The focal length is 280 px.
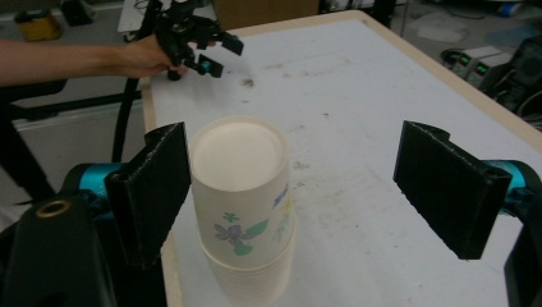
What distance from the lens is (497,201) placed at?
6.8cm

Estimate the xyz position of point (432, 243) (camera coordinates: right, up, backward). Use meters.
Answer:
(0.177, -0.099, -0.302)

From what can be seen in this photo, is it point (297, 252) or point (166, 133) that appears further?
point (297, 252)

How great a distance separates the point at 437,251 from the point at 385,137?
6.81 inches

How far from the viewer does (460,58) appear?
1.61m

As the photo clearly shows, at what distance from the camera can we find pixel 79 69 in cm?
44.7

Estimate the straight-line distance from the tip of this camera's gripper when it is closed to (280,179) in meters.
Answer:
0.03

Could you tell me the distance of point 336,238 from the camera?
0.31 meters

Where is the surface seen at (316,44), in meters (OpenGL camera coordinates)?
(0.099, 0.237, -0.603)

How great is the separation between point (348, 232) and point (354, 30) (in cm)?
51.9

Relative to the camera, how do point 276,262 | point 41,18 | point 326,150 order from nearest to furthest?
point 276,262 < point 326,150 < point 41,18

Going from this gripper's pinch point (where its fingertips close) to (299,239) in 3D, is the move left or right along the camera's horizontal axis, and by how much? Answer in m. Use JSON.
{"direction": "right", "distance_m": 0.023}

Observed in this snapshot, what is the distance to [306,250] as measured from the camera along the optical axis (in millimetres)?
298

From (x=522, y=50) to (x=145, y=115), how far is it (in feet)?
5.42

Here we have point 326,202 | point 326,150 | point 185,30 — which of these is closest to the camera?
point 326,202

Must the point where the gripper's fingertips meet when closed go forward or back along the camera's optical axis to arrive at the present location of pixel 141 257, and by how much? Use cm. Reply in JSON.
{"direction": "back", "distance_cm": 4.0}

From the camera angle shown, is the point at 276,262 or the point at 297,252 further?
the point at 297,252

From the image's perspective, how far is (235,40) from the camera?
1.529ft

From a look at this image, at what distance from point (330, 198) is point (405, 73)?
0.33m

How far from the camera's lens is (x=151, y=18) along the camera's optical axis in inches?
18.04

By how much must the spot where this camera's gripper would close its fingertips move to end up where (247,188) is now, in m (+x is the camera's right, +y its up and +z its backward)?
(-0.020, -0.011, -0.025)

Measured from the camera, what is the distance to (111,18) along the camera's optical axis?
2283 mm

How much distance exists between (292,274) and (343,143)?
0.659ft

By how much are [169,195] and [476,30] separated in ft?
9.12

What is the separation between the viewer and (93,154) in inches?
49.56

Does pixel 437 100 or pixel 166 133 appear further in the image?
pixel 437 100

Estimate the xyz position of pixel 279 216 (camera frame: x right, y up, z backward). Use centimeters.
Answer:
(0.5, -3.6, -15.7)
